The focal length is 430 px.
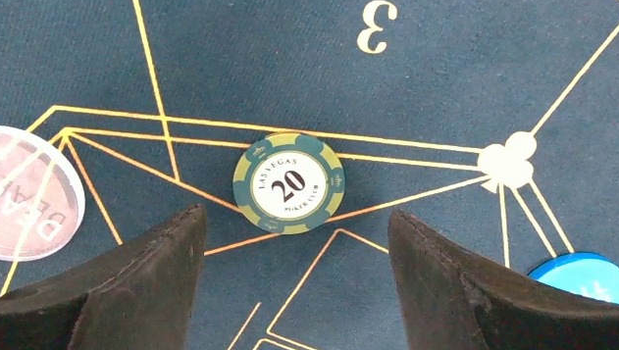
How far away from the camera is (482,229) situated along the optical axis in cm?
17.3

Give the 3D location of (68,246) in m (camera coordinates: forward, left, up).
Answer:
(0.158, 0.091, -0.027)

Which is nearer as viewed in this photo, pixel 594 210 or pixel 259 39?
pixel 259 39

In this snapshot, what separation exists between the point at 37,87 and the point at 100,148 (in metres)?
0.027

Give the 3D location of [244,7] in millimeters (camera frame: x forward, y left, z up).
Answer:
(129, 20, 52)

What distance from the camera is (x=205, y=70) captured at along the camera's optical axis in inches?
5.34

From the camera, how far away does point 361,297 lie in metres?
0.181

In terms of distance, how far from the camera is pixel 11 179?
140 mm

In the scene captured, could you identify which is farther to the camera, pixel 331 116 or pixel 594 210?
pixel 594 210

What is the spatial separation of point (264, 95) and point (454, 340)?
92 millimetres

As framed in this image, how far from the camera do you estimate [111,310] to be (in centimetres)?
7.8

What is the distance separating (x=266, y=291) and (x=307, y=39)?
0.332 feet

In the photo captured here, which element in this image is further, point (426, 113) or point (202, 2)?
point (426, 113)

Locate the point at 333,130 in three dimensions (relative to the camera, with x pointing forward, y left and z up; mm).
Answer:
(149, -8, 16)

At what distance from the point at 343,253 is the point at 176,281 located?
0.242 ft

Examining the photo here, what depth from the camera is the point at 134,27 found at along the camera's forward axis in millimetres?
128

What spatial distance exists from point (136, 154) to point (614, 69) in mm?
170

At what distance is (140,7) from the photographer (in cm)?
12.6

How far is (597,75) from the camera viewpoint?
0.150 m

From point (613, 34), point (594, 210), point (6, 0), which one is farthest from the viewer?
point (594, 210)

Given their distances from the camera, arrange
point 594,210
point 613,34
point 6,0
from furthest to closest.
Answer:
point 594,210 → point 613,34 → point 6,0

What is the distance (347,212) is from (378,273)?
0.107 ft

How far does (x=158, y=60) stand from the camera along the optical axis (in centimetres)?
13.3
